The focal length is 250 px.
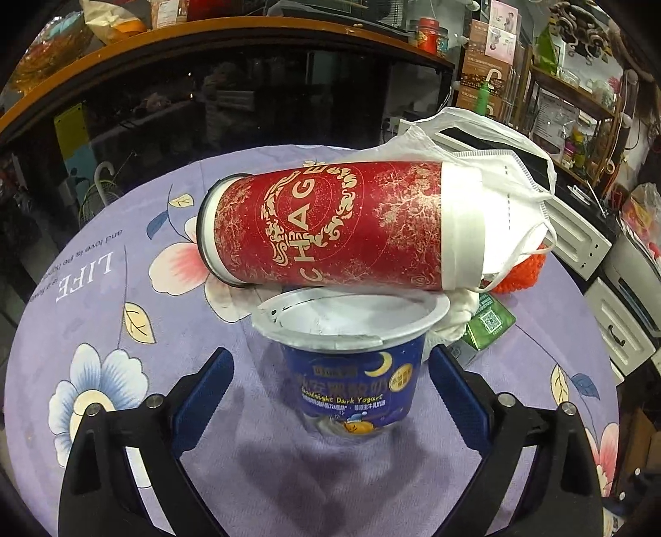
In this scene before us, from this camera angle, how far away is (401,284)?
11.2 cm

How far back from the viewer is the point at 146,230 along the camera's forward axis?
24.9 centimetres

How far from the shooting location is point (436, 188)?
9.3 centimetres

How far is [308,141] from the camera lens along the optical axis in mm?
1387

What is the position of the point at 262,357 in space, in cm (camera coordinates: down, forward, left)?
(5.5, 16.3, 4.7)

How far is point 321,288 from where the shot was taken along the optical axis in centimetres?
13.5

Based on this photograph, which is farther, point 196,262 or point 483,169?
point 196,262

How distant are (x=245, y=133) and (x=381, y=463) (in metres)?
1.839

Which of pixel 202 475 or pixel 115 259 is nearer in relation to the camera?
pixel 202 475

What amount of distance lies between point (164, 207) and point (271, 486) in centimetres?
34.0

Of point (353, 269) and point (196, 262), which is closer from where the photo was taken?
point (353, 269)

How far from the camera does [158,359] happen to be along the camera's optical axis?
0.494ft

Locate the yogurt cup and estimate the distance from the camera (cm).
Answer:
(351,372), 9.0 cm

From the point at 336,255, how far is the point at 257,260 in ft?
0.168

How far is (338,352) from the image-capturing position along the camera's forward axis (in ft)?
0.275

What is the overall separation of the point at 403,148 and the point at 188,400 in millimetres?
167

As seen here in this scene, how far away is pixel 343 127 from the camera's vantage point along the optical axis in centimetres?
129.5

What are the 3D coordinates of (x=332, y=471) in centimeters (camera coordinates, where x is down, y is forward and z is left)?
(11.2, 11.6, 0.0)
